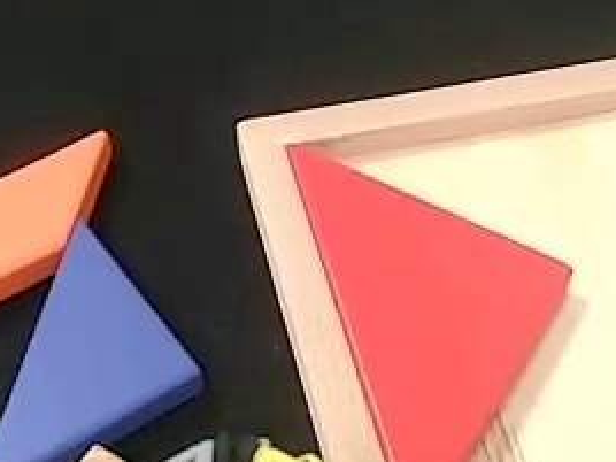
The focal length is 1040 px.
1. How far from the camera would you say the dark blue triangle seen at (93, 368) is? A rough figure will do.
Around 19 cm
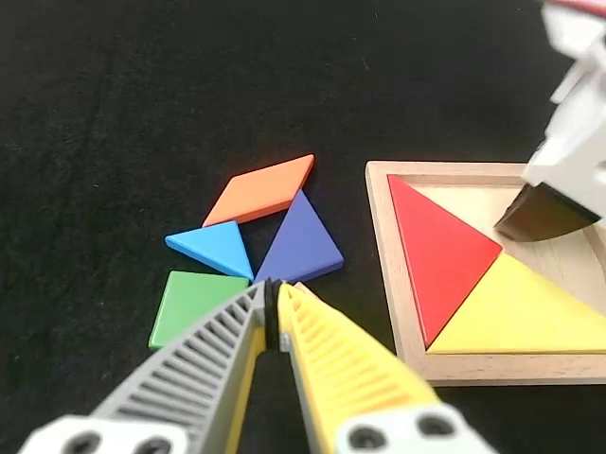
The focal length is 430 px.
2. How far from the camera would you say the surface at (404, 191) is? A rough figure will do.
Around 22 cm
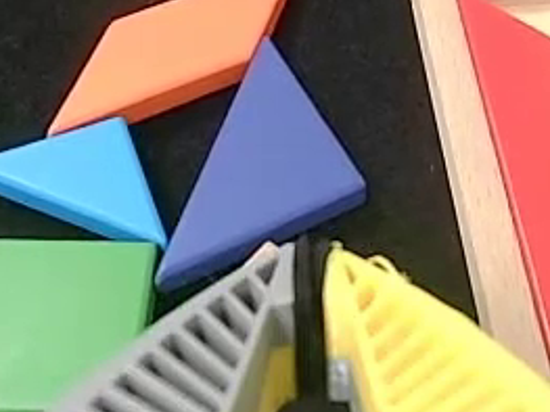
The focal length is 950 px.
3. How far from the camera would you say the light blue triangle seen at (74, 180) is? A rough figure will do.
Around 19 cm
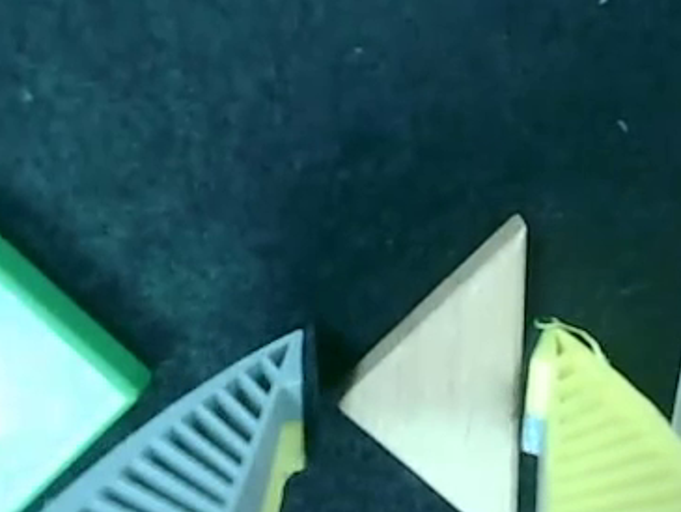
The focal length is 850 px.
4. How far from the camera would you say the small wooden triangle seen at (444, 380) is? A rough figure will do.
Around 12 cm
